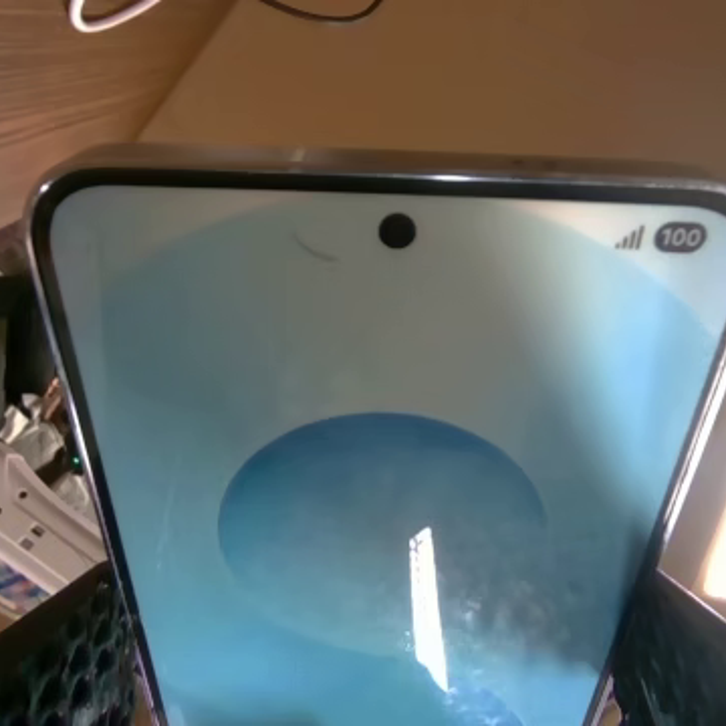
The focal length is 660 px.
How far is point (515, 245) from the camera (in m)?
0.065
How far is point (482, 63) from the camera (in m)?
0.772
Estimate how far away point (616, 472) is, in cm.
7.7
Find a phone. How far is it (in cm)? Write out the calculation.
Location: (398, 353)
Edges: (78, 434), (699, 449)
Size in pixels = √((699 - 78)² + (449 - 434)²) = 621 px
True size ≈ 7.2 cm
Distance = focal length × true size / size in pixels = 660 × 7.2 / 621 = 7.7 cm
